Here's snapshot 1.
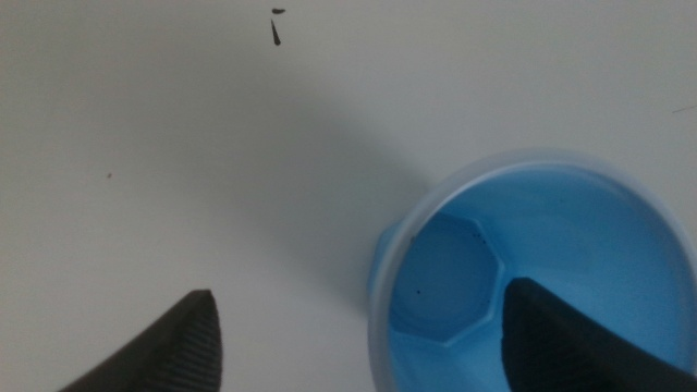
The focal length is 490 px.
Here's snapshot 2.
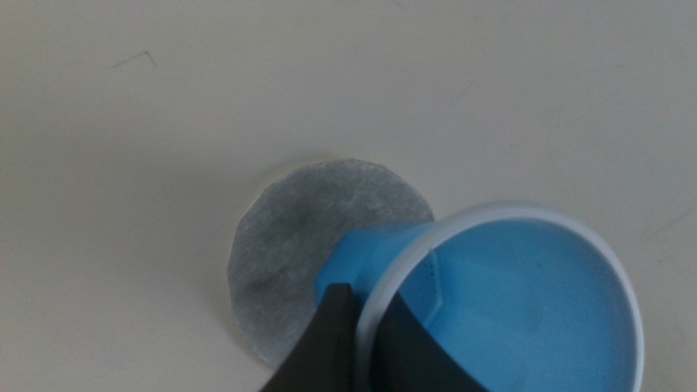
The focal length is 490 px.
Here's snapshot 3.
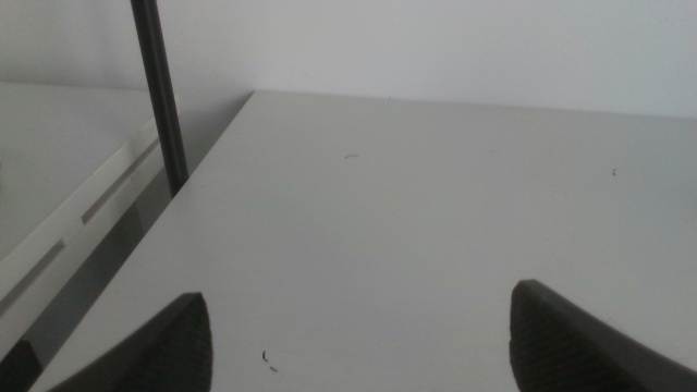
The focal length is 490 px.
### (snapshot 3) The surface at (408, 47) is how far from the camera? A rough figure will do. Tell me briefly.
It's roughly 60 centimetres from the lens.

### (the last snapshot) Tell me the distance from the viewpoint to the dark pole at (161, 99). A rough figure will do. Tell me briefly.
Looks like 40 centimetres.

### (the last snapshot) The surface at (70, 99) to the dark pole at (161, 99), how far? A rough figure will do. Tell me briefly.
Roughly 29 centimetres.

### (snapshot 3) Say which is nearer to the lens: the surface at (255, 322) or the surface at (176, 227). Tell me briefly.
Closer: the surface at (255, 322)

